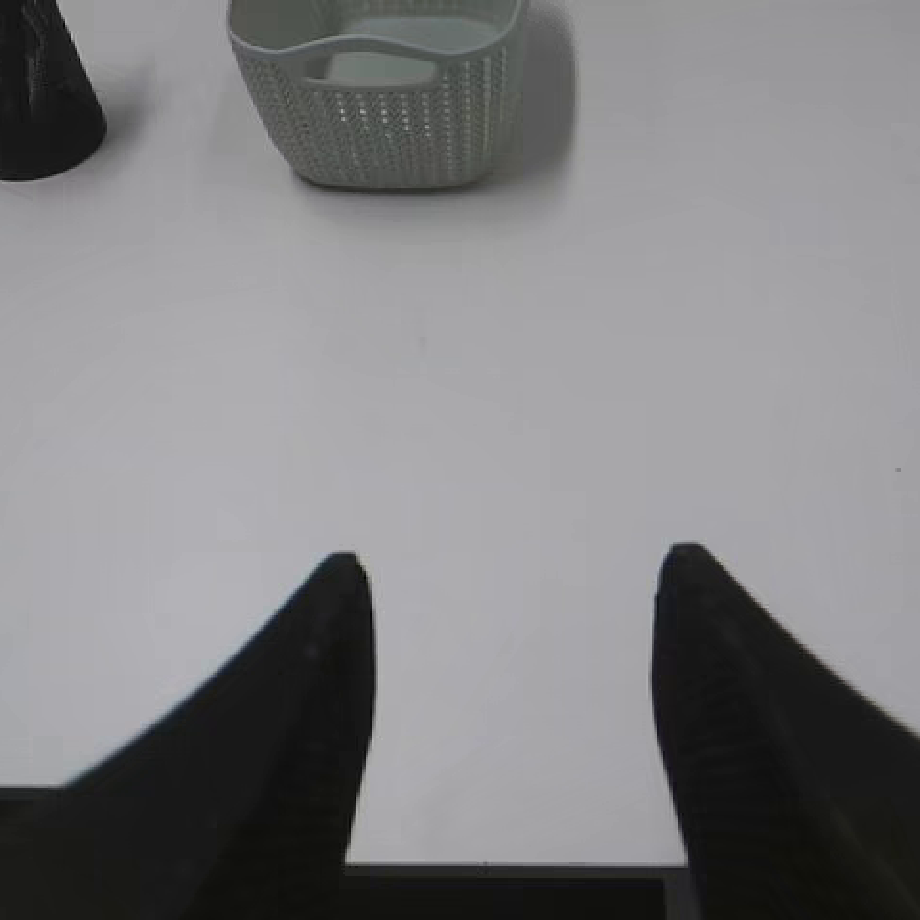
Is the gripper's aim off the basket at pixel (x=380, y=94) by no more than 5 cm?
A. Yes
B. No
B.

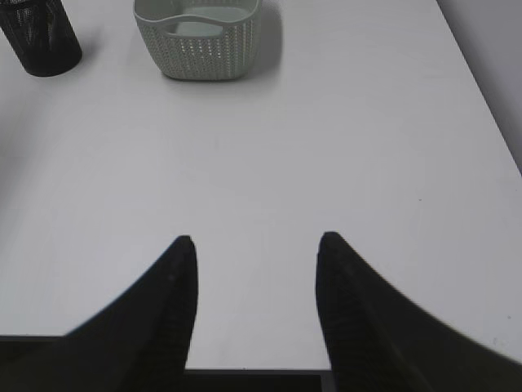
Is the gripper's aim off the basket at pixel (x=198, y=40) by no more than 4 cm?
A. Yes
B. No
B.

